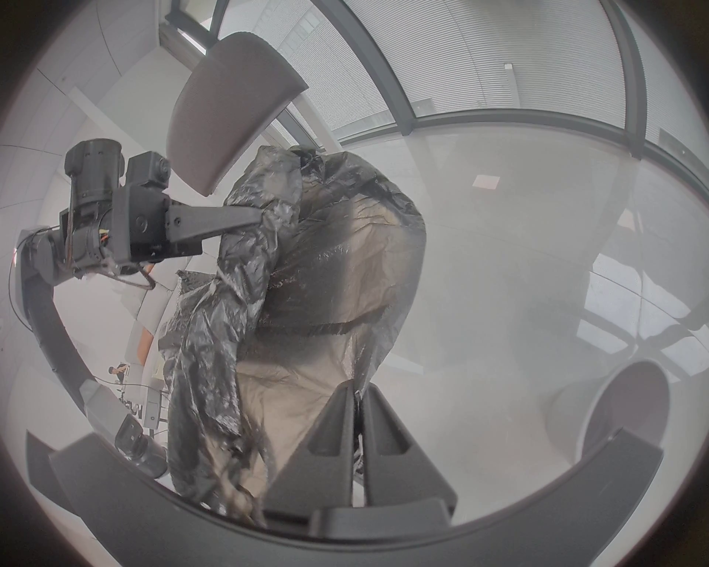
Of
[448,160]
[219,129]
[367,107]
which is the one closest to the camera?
[219,129]

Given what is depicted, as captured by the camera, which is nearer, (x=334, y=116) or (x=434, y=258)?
(x=434, y=258)

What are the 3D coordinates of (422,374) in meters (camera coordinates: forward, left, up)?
(0.488, -0.196, -0.254)

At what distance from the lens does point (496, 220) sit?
54.2 cm

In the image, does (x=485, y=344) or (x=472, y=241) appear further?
(x=472, y=241)

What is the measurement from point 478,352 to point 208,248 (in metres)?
2.071

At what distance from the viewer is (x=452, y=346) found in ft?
1.563

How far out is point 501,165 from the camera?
60.3 cm

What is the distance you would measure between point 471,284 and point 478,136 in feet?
2.902

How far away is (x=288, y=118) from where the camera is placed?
5.693 feet

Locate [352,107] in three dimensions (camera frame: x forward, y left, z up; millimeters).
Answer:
(1309, 9, 1550)

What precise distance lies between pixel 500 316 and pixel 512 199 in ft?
1.459

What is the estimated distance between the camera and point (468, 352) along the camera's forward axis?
1.461 ft

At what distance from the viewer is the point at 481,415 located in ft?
1.166

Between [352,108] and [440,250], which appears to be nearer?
[440,250]

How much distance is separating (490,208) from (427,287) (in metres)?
0.389

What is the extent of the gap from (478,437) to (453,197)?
0.821m

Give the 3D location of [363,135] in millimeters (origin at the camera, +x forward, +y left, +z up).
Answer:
(1482, -96, 1367)

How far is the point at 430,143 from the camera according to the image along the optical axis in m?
0.944

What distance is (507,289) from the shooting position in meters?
0.447

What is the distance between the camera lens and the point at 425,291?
59.2cm

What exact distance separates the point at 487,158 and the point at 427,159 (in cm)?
32.7

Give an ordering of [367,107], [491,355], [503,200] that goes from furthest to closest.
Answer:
1. [367,107]
2. [503,200]
3. [491,355]
